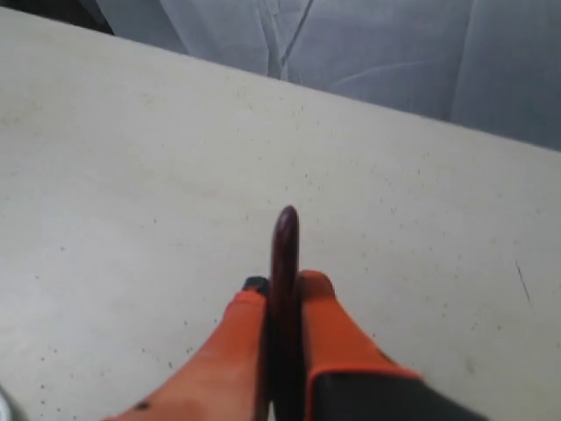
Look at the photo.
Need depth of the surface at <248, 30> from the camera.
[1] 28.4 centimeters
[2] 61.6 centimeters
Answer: [2] 61.6 centimeters
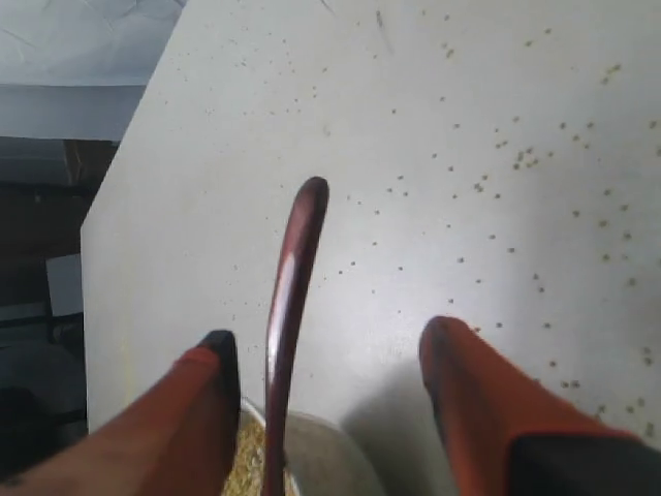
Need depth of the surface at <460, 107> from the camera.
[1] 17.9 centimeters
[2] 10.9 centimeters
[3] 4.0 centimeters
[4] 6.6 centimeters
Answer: [1] 17.9 centimeters
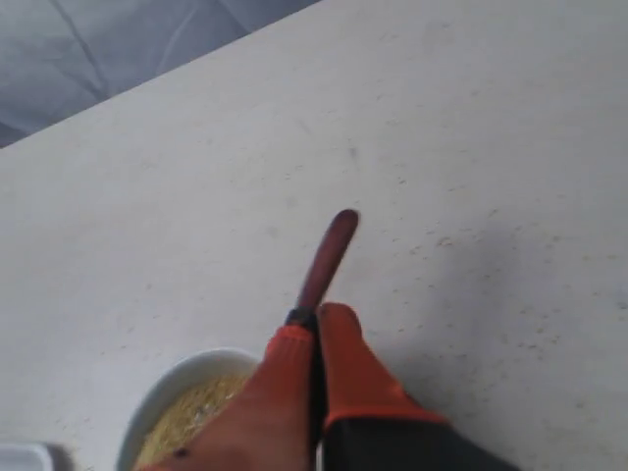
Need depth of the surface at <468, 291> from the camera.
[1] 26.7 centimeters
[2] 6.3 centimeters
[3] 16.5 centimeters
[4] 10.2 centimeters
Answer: [1] 26.7 centimeters
